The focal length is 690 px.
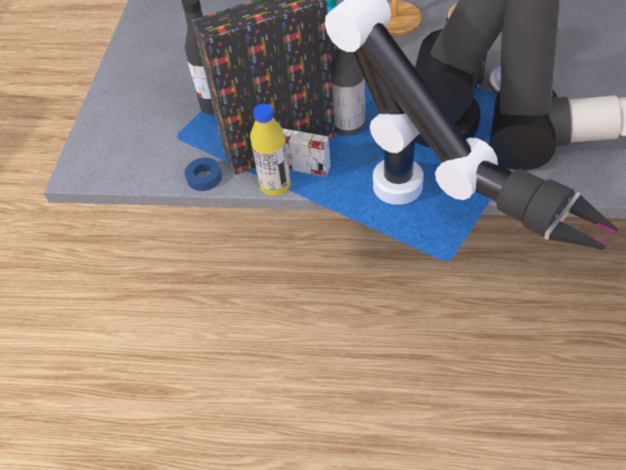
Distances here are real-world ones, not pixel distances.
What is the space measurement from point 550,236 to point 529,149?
250 millimetres

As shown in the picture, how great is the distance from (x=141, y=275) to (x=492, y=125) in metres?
1.162

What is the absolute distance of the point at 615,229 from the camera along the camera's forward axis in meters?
0.932

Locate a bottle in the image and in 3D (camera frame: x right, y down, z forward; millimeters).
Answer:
(270, 152), at (-68, -132, 1109)

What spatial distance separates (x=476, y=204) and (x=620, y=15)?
0.611 m

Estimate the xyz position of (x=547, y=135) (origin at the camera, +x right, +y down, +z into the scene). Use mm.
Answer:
(376, -159, 1112)

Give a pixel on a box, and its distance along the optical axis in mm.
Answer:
(307,152), 1174 mm

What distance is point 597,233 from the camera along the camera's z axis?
6.393ft

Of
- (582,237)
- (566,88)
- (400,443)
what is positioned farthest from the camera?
(400,443)

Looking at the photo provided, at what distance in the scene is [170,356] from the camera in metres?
1.804

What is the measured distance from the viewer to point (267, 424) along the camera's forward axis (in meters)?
1.671

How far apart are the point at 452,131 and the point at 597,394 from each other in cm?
97.1

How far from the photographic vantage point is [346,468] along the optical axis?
1.591 meters

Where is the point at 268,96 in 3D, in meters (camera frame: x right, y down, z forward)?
(-0.073, -0.225, 1.129)

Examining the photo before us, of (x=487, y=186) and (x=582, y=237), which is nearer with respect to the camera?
(x=582, y=237)

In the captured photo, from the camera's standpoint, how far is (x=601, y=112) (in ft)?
3.665

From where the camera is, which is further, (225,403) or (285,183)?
(225,403)

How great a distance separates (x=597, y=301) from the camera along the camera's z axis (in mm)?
1814

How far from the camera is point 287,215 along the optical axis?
2.068 m
